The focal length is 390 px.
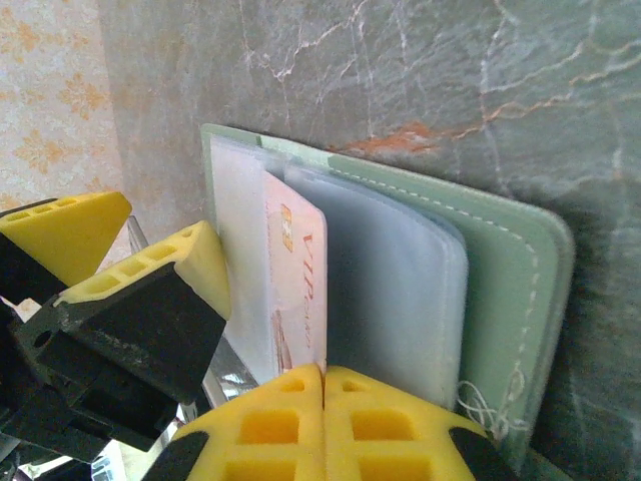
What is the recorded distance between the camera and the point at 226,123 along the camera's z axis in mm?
164

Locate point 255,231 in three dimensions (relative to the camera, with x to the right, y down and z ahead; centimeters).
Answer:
(-2.5, -0.2, 14.2)

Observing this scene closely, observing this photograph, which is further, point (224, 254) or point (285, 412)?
point (224, 254)

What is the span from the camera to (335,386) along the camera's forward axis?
0.260 ft

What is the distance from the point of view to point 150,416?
14.6cm

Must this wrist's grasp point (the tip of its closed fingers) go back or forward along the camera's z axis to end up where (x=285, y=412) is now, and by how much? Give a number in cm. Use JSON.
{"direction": "back", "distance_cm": 2.3}

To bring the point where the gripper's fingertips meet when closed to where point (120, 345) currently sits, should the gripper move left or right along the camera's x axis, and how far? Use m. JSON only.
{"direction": "left", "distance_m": 0.065}

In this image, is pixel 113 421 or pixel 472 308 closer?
pixel 472 308

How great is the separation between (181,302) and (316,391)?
3.11 inches

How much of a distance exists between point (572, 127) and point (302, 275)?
0.07m

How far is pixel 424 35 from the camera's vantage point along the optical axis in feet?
0.23

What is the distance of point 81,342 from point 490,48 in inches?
5.14

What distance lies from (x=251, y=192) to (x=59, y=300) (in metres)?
0.07

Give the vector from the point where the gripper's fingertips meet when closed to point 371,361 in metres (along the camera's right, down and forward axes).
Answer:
(0.011, -0.004, 0.004)

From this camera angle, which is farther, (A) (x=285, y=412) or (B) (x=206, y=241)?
(B) (x=206, y=241)

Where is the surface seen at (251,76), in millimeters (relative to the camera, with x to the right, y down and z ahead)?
(-25, -56, 135)

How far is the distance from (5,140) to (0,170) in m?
0.04

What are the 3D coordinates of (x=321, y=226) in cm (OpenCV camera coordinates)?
(-0.1, -0.2, 8.7)

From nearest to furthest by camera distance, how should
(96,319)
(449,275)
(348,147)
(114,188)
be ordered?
1. (449,275)
2. (348,147)
3. (96,319)
4. (114,188)

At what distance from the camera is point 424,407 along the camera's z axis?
2.76 inches

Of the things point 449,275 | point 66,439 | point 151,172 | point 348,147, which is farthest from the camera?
point 151,172

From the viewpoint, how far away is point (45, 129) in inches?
20.43

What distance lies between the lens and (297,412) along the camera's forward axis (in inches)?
2.75

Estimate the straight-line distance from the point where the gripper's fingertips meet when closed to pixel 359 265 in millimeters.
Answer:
30

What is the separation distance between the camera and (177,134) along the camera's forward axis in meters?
0.24

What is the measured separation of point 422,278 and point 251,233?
0.08 metres

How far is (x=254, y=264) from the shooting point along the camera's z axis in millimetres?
146
